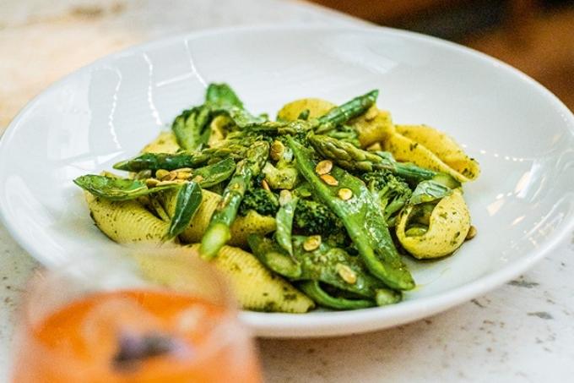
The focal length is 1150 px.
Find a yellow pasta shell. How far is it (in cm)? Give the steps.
Position in the image: (256, 282)
Edge pixels: (185, 247), (306, 311)
Span in the image = √((306 - 185)² + (311 - 247)²) = 137 px
Real span ≈ 6.0 cm
Depth = focal length · real span / span in the image = 1150 · 6.0 / 137 = 50.4 cm
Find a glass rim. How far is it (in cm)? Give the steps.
Position in the image: (138, 285)
Edge pixels: (18, 310), (236, 307)
Span in the image = √((236 - 18)² + (310 - 307)²) = 218 px
Real span ≈ 7.1 cm
Depth = focal length · real span / span in the image = 1150 · 7.1 / 218 = 37.5 cm
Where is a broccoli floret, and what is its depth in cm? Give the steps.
Position in the image: (388, 193)
Edge pixels: (376, 171), (395, 222)
Span in the image = √((395 - 376)² + (222 - 171)²) = 54 px
Real span ≈ 2.8 cm
Depth = focal length · real span / span in the image = 1150 · 2.8 / 54 = 59.6 cm
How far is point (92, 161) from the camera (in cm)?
65.2
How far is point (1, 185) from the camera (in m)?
0.569
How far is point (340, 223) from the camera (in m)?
0.541
